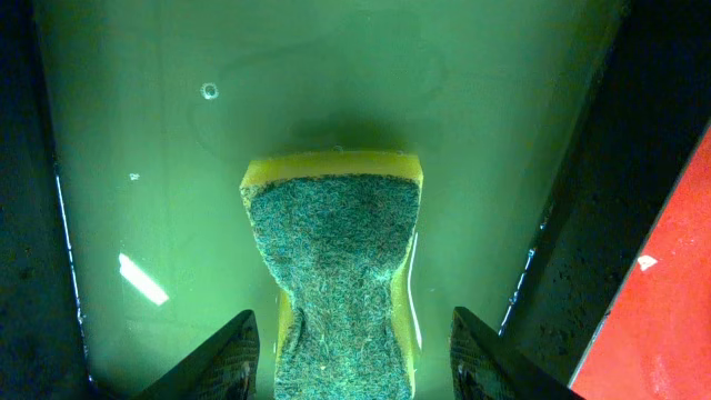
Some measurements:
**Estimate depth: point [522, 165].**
12 cm.

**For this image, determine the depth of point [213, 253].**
14 cm.

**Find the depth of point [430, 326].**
15 cm.

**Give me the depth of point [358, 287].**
11 cm.

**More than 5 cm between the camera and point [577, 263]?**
Yes.

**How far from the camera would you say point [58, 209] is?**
13 cm.

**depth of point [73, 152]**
12 cm.

